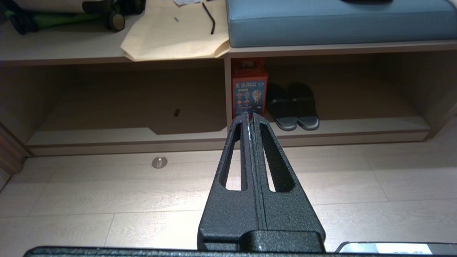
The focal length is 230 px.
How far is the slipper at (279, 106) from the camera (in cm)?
99.0
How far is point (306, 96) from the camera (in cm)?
100.3
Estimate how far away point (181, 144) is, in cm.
90.9
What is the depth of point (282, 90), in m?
1.034
